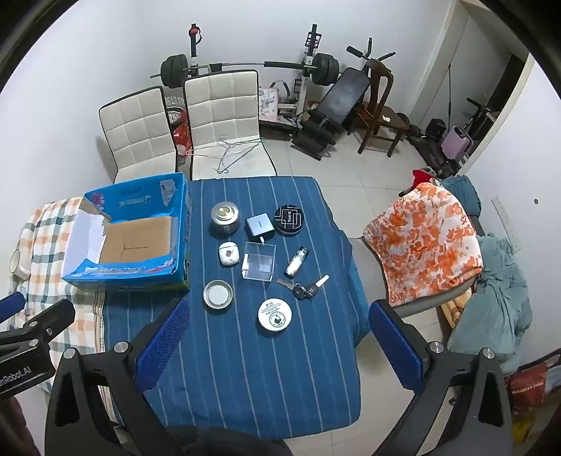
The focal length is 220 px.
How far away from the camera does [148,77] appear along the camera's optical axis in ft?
4.121

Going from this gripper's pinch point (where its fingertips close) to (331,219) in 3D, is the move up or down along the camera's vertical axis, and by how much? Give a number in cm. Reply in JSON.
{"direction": "up", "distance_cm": 9.2}

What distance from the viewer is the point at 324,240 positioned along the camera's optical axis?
54.2 cm

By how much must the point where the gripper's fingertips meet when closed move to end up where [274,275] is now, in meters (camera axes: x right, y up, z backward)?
(-0.009, -0.047, -0.357)

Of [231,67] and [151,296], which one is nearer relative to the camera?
[151,296]

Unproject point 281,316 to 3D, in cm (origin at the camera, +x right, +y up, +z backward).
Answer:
(0.6, -15.5, -41.1)

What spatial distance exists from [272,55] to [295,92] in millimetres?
450

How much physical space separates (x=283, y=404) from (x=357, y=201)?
1496 mm

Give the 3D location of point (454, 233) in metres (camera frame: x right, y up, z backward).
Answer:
(0.548, 0.014, -0.506)

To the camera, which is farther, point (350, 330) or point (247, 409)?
point (350, 330)

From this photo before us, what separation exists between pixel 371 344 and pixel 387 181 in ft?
4.605

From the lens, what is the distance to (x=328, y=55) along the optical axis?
129.6 centimetres

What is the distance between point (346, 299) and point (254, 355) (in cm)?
24.5

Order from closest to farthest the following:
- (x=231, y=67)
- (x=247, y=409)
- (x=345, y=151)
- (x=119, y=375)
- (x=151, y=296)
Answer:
(x=119, y=375) < (x=247, y=409) < (x=151, y=296) < (x=231, y=67) < (x=345, y=151)

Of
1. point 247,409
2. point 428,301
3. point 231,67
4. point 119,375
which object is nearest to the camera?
point 119,375

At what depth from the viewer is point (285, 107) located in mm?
1921

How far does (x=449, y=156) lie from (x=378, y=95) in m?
1.252

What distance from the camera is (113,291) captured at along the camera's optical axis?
409 millimetres

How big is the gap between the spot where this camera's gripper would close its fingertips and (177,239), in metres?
0.318

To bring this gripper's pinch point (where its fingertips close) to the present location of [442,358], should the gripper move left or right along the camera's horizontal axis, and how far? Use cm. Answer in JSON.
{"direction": "right", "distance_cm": 6.3}

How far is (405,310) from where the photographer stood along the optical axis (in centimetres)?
64.3

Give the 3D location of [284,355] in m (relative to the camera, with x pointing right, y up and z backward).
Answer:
(0.013, -0.243, -0.402)

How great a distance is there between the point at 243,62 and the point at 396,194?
1.840m

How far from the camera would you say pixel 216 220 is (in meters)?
0.484

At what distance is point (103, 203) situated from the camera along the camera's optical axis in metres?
0.451

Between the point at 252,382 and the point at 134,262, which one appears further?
the point at 134,262

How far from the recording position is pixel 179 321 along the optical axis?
0.330ft
